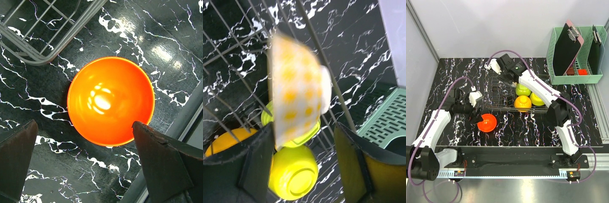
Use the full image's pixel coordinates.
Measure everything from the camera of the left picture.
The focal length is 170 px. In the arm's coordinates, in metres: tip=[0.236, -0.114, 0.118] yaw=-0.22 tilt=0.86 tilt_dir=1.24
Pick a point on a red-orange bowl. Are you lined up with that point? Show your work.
Red-orange bowl: at (110, 101)
Going straight down, the gripper lands at: (79, 117)
Gap right in the image ≈ 0.047 m
Gap up in the image ≈ 0.020 m
Image right, in the arm's axes = (cos(yaw), sin(yaw)) = (cos(-0.22), sin(-0.22)) = (0.976, -0.218)
Image up, in the arm's axes = (-sin(yaw), cos(yaw)) = (0.218, 0.976)
Move = gap right × image right + gap up × image up = 0.047 × (0.976, -0.218) + 0.020 × (0.218, 0.976) = (0.050, 0.009) m
New position = tip + move = (0.236, -0.114) + (0.050, 0.009) = (0.286, -0.105) m
Distance to move = √(0.050² + 0.009²) = 0.051 m
Lined up (within 0.02 m)? 0.051 ≥ 0.02, so no
